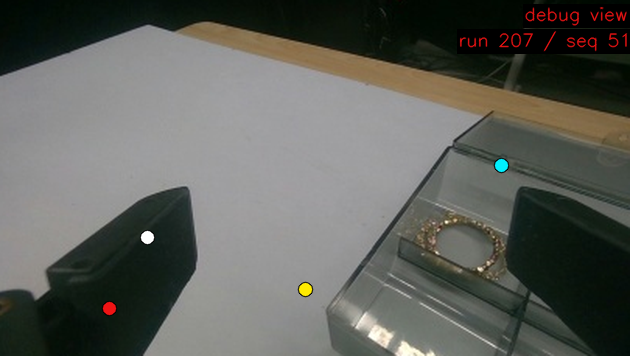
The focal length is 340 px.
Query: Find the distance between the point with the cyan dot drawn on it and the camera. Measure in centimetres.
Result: approximately 18.5 cm
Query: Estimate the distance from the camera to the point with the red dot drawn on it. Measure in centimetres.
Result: approximately 5.8 cm
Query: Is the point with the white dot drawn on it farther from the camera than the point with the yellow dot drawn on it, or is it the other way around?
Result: the point with the yellow dot drawn on it
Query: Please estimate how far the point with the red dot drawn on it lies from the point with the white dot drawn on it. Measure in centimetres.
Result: approximately 1.5 cm
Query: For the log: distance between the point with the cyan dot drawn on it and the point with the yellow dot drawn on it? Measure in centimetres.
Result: approximately 12.7 cm
